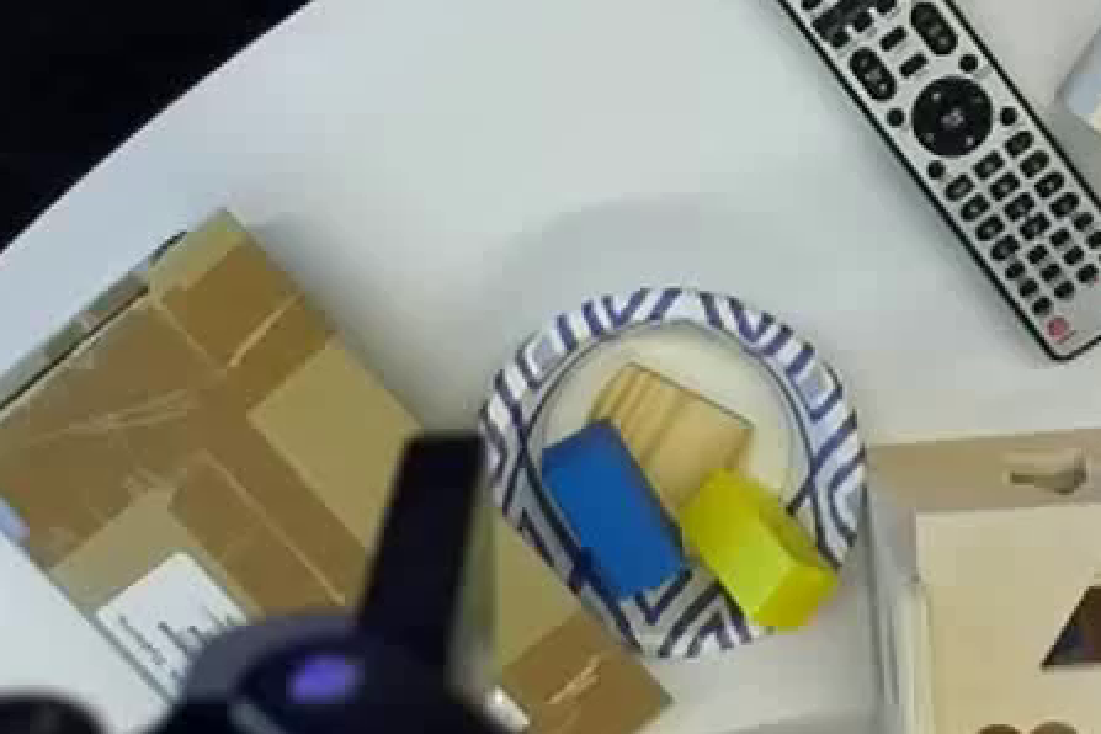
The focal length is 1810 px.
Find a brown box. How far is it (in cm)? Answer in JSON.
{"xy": [178, 454], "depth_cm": 66.9}
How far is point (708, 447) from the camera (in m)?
0.723
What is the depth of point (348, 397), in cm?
66.0
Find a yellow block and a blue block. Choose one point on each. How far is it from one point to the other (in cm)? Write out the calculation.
Yellow block: at (757, 552), depth ≈ 70.8 cm
Blue block: at (592, 479), depth ≈ 70.0 cm
Difference in the image plane ≈ 7.1 cm
Depth difference = 70.8 - 70.0 = 0.8 cm
Straight-line distance = sqrt(difference in the image plane^2 + depth difference^2) = sqrt(7.1^2 + 0.8^2) = 7.1 cm
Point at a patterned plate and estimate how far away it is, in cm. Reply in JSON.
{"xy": [681, 626], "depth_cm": 74.5}
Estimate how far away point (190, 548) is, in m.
0.680
